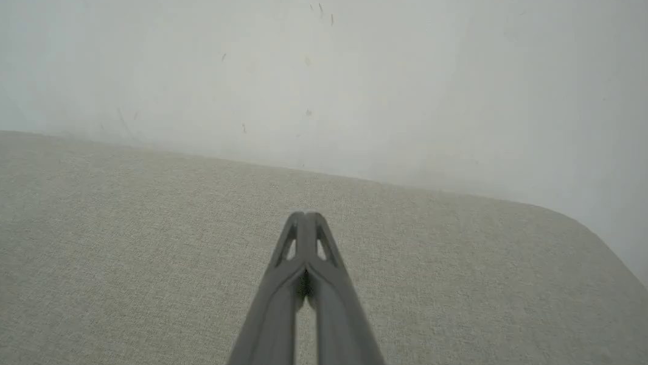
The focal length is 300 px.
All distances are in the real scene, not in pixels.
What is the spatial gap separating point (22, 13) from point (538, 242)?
35.51 inches

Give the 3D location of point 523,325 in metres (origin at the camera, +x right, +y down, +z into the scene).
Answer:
(0.169, 0.120, 0.248)

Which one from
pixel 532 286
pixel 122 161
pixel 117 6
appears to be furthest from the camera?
pixel 117 6

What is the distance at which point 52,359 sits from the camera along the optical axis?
0.18 metres

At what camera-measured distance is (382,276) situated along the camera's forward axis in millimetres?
280

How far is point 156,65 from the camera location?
0.54 m

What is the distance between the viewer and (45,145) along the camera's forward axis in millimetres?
448

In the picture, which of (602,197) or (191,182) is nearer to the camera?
(191,182)

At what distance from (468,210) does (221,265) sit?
1.028 ft

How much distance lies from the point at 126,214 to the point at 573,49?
618 millimetres

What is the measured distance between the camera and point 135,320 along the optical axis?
0.21 m

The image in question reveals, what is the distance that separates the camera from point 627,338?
0.797 feet

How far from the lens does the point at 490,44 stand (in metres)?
0.45

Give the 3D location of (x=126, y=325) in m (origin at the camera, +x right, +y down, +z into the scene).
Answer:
(-0.148, 0.106, 0.207)

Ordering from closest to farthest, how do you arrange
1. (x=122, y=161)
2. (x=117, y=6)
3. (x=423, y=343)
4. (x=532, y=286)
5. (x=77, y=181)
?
(x=423, y=343) < (x=532, y=286) < (x=77, y=181) < (x=122, y=161) < (x=117, y=6)

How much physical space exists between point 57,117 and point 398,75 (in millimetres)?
711

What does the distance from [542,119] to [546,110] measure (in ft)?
0.04

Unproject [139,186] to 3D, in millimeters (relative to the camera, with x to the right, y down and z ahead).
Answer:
(-230, 5, 362)

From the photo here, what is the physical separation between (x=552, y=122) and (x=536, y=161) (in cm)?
6.8

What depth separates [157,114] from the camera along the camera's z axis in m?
0.59

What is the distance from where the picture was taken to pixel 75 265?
0.25 meters

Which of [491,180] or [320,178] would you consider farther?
[491,180]

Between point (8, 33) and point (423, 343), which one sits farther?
point (8, 33)
